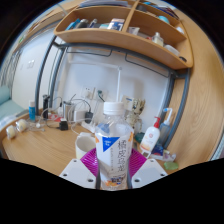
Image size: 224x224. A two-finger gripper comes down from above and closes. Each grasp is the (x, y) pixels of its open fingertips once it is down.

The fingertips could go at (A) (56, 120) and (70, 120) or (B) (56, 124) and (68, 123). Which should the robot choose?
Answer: B

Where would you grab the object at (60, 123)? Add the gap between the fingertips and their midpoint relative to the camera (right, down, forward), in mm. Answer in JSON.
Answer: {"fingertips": [[56, 125], [70, 124]], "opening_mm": 85, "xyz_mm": [-260, 71, 409]}

